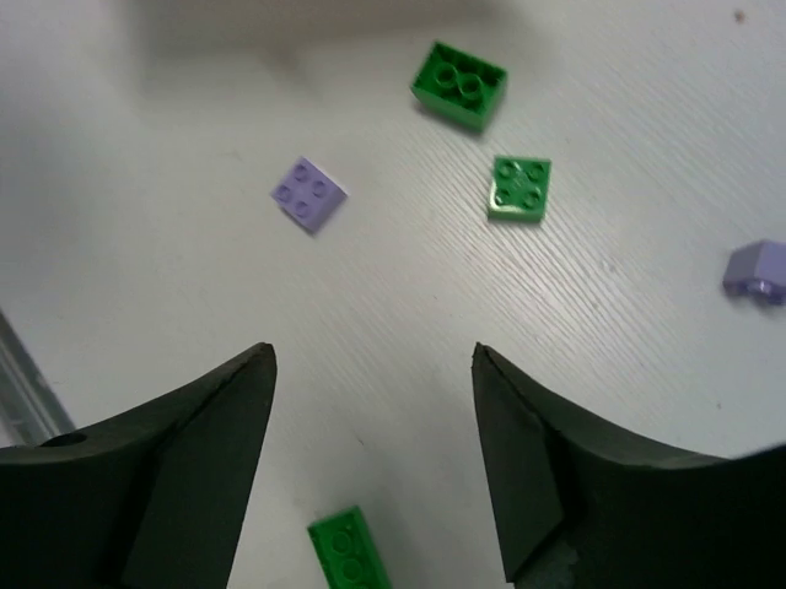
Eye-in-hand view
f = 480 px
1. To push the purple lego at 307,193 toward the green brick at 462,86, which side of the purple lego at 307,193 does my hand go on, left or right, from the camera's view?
left
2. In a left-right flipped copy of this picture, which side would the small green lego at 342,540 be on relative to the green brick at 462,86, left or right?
right
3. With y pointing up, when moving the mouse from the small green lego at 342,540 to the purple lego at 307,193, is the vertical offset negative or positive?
positive
